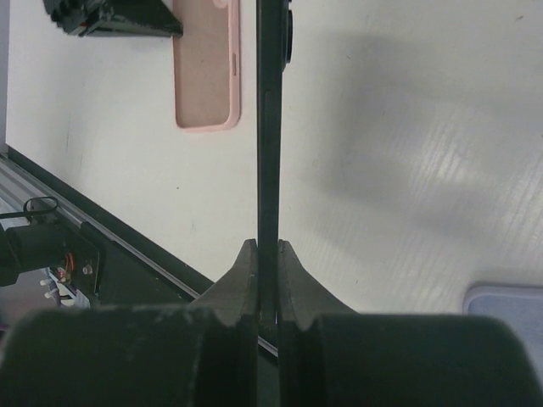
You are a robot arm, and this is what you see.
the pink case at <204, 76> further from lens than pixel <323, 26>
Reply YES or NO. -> YES
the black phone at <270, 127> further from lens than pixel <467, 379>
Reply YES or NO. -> YES
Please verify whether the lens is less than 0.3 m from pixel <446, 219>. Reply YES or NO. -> YES
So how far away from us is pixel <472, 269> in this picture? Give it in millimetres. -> 207 mm
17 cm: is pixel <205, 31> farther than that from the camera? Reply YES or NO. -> YES
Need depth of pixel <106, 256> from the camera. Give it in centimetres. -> 42.4 cm
